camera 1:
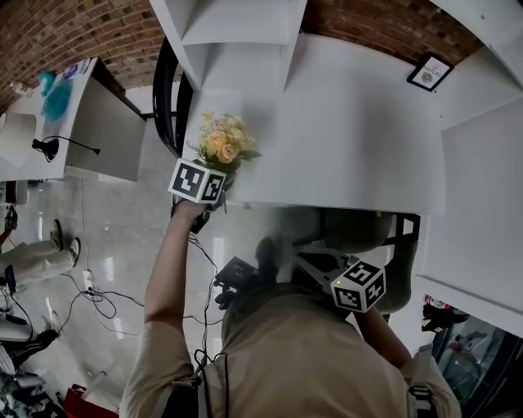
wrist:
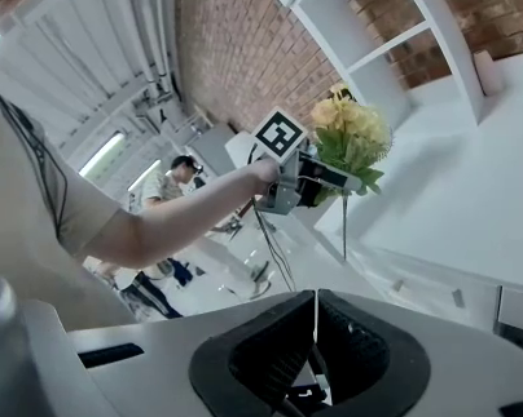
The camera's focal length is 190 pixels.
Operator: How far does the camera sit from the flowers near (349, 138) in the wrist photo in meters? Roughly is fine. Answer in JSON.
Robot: {"result_m": 0.3}
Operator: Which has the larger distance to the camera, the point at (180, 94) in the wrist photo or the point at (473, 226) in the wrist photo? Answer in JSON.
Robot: {"result": "point at (180, 94) in the wrist photo"}
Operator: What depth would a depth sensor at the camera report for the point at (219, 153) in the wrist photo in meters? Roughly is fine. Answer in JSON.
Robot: {"result_m": 2.3}
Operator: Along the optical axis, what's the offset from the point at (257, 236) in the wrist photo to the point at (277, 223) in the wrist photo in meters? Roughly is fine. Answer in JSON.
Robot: {"result_m": -0.8}
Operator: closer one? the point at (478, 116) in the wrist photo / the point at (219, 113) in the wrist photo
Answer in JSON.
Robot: {"result": "point at (478, 116) in the wrist photo"}
